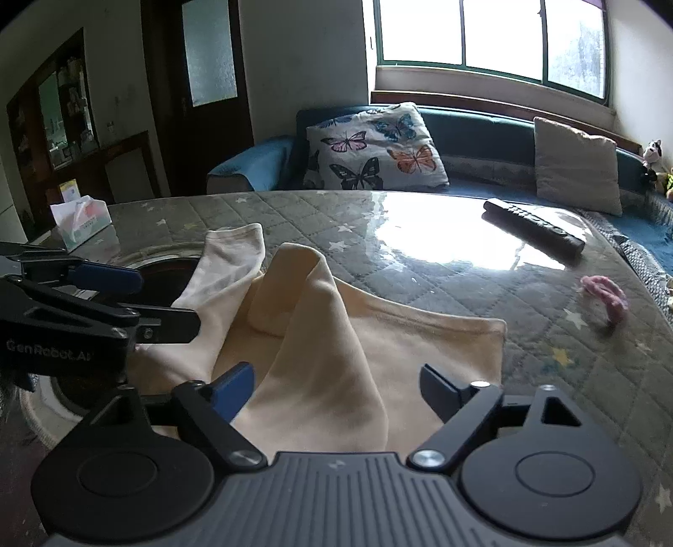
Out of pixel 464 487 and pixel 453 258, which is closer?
pixel 464 487

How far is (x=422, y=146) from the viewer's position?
1368 mm

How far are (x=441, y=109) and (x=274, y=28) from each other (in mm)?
1152

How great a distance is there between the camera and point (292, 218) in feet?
1.424

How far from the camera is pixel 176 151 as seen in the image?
216.8cm

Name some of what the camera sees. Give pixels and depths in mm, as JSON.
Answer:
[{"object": "tissue box", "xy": [82, 221], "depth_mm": 453}]

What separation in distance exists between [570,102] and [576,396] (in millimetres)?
2739

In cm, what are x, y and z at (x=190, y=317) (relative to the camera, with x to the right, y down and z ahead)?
(-8.6, 1.5, 17.1)

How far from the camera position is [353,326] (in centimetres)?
24.8

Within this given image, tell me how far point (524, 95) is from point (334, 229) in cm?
243.8

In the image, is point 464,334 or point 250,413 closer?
point 250,413

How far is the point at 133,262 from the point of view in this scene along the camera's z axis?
38.3cm

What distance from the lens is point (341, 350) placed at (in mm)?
197

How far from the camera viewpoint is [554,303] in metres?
0.258

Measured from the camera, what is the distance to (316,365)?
19.7 cm

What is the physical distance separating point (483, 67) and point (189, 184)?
2.625m

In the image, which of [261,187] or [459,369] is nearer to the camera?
[459,369]

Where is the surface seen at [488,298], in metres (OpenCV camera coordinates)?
(0.145, 0.005, 0.272)
